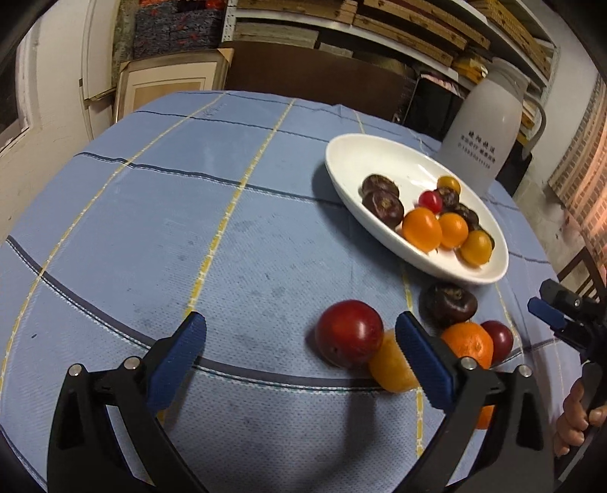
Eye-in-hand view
**Question:** which one closer to camera, the shared plate @ 343,159 or point 239,426?
**Answer:** point 239,426

**Question:** Distance of the yellow fruit @ 391,368 from the lens, in centimetres?
**Answer:** 11.0 cm

**Question:** How far from the camera would you say point 223,131 is, in centimetres?
**Answer:** 30.0 cm

**Question:** Point 267,291 and point 171,71: which one is nearer to the camera?
**Answer:** point 267,291

**Question:** Which sits in front relative to the camera, point 121,130 or point 283,297?
**Answer:** point 283,297

